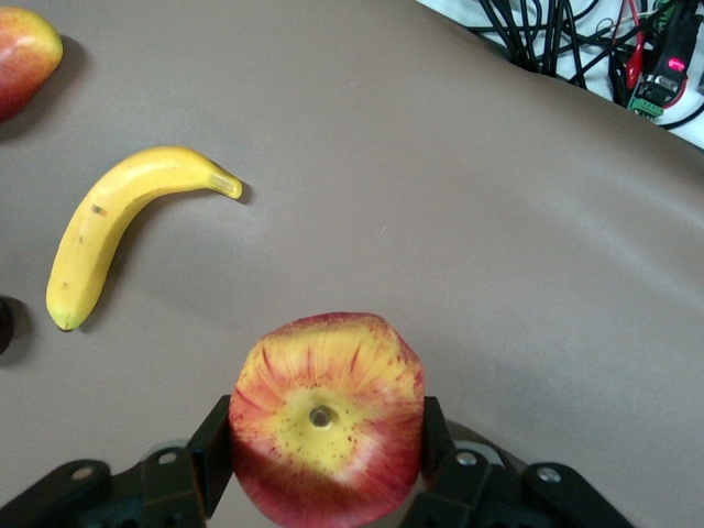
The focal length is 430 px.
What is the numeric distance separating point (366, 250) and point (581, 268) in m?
0.19

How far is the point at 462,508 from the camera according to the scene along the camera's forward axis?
8.7 cm

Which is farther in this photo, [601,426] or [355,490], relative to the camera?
[601,426]

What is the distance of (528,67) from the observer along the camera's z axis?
1.220 feet

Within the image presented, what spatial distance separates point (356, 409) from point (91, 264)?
0.994 ft

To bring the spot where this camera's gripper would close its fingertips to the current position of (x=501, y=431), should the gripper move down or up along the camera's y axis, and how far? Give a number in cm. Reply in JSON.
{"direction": "down", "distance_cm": 8.1}

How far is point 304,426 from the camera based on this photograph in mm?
130

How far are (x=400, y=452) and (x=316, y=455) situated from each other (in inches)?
1.01

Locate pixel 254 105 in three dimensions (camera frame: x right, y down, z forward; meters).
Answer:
(-0.088, -0.143, 0.370)

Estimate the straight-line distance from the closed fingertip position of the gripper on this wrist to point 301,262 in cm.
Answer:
22.1

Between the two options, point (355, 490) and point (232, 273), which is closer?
point (355, 490)

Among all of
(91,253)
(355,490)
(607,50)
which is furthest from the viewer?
(607,50)

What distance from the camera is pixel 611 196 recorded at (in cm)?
36.9

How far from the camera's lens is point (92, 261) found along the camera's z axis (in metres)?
0.34

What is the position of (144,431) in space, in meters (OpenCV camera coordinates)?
(-0.186, 0.144, 0.373)

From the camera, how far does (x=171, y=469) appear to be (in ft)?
0.35

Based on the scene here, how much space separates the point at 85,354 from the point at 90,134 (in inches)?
7.62

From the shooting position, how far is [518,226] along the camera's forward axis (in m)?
0.37

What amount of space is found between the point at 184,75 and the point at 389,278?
0.25 m

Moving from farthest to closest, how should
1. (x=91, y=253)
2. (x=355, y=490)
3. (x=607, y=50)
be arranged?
(x=607, y=50)
(x=91, y=253)
(x=355, y=490)

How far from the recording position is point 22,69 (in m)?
0.33

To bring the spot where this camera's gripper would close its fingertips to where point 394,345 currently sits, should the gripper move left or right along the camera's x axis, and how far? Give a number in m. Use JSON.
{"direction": "right", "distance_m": 0.023}

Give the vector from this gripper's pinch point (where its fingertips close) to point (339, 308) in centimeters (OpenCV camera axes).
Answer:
(-0.4, -2.8, 20.7)

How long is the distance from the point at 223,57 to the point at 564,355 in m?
0.40

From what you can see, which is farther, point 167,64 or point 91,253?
point 167,64

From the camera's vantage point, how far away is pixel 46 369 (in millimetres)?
373

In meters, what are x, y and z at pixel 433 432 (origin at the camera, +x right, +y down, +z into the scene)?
(0.024, 0.050, 0.131)
